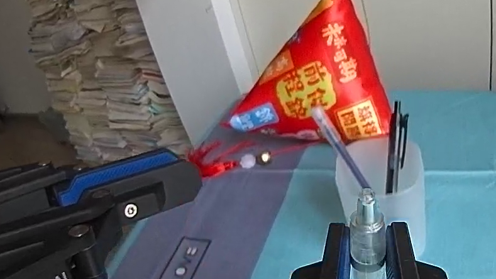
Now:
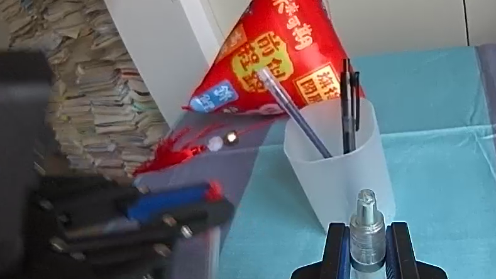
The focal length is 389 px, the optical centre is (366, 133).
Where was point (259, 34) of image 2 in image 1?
[306, 62]
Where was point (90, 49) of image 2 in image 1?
[113, 45]
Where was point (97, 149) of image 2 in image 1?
[107, 144]
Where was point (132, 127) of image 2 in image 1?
[146, 127]
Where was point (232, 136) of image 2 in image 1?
[266, 156]
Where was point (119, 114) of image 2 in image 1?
[134, 112]
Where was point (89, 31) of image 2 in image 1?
[114, 27]
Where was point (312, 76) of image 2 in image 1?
[352, 109]
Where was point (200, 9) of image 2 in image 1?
[232, 21]
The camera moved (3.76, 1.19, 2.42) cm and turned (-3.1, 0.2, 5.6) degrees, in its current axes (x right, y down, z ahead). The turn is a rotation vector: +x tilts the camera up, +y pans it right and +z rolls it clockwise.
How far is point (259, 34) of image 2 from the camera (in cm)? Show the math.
Match in image 1: (306, 62)
Lens distortion: too large to triangulate
Depth by eye ≈ 39.0 cm
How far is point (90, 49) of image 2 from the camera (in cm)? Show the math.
Match in image 1: (113, 45)
Lens distortion: too large to triangulate
Depth by eye ≈ 95.1 cm
